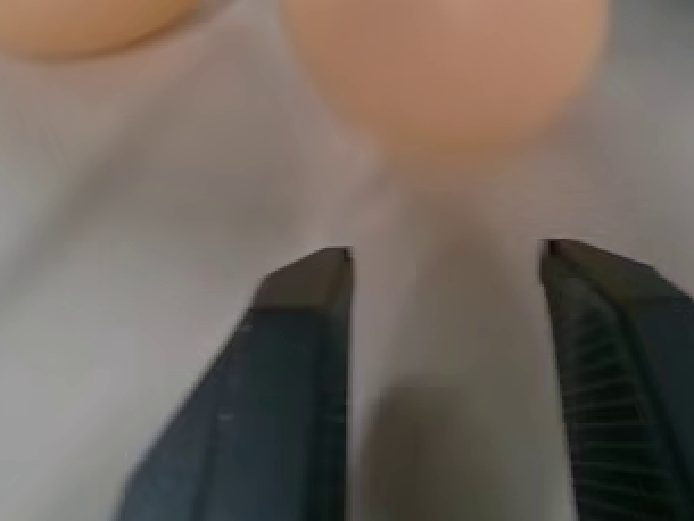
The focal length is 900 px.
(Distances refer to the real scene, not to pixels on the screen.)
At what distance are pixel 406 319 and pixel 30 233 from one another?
0.178ft

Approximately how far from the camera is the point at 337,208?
5.03 inches

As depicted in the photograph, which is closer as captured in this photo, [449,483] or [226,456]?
[226,456]

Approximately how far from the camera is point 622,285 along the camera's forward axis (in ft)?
0.263

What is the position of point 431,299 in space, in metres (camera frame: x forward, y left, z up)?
(0.117, -0.011, -0.005)

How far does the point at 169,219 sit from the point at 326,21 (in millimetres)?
38

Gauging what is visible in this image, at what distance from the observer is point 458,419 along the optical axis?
0.347 feet

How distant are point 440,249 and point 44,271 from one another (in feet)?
0.175

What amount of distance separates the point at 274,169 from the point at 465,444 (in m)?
0.052

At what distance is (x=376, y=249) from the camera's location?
12.3 centimetres

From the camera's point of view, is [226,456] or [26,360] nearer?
[226,456]

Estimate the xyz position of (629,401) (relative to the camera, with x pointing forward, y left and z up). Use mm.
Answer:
(70, -22, -11)

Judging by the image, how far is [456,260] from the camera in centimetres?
12.1

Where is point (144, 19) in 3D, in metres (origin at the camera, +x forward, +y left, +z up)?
(0.135, 0.030, 0.036)

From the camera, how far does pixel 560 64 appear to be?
107 mm

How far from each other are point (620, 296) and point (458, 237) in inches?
1.85

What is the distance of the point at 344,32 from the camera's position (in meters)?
0.107

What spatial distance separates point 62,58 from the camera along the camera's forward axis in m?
0.147

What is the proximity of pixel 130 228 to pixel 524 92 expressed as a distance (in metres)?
0.058

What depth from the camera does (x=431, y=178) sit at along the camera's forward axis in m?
0.130
